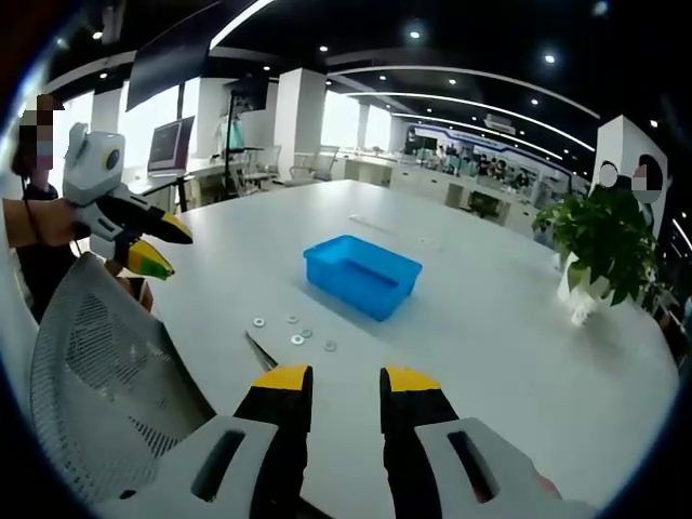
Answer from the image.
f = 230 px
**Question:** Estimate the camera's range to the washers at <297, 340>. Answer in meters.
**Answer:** 0.275 m

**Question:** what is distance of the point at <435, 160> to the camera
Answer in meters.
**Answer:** 4.618 m

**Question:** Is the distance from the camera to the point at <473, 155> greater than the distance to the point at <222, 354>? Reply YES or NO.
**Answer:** YES

